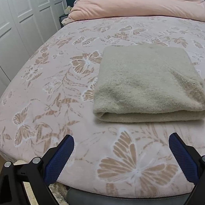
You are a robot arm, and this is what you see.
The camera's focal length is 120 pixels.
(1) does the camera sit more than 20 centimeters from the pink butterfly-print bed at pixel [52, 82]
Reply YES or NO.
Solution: YES.
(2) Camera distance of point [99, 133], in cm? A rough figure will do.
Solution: 24 centimeters from the camera.
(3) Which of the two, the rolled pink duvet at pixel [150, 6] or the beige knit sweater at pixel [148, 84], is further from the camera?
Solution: It would be the rolled pink duvet.
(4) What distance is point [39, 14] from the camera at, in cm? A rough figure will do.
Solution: The camera is 111 centimeters from point [39, 14].
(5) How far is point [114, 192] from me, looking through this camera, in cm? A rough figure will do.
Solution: It's roughly 18 centimeters from the lens.
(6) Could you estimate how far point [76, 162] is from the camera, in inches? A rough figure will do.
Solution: I'd say 9 inches.
